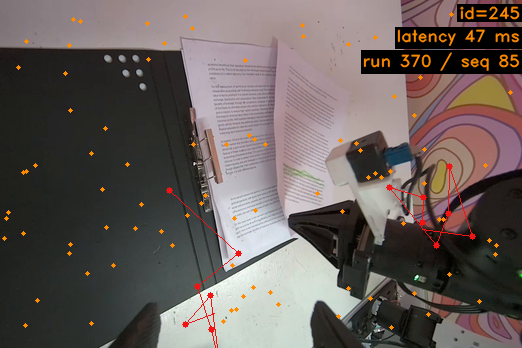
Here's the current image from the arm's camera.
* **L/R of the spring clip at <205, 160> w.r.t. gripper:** left
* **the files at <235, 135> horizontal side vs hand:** right
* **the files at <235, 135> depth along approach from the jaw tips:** 27.6 centimeters
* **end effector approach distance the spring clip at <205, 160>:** 22.6 centimeters
